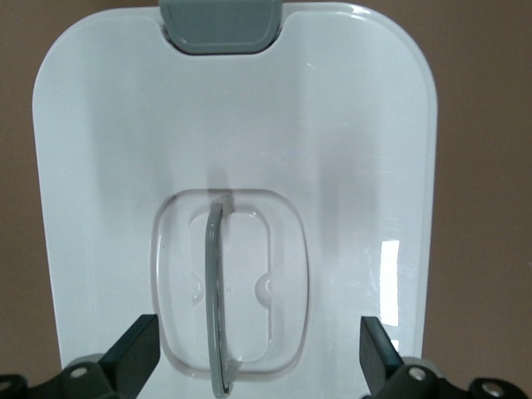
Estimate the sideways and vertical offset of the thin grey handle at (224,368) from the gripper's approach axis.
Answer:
Shift 2.4 centimetres to the left and 3.9 centimetres down.
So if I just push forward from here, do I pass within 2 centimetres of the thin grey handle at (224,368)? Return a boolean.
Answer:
false
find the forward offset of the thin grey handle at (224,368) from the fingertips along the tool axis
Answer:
About 3.7 centimetres along the axis.
